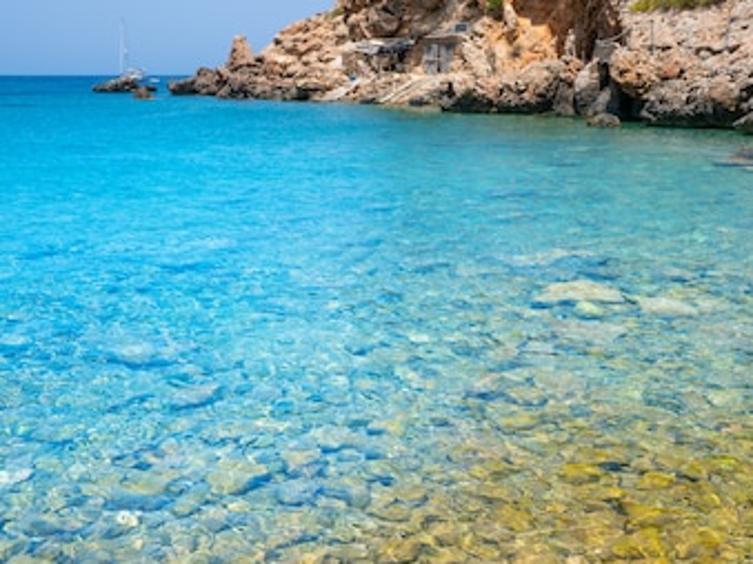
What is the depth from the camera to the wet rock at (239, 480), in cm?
476.2
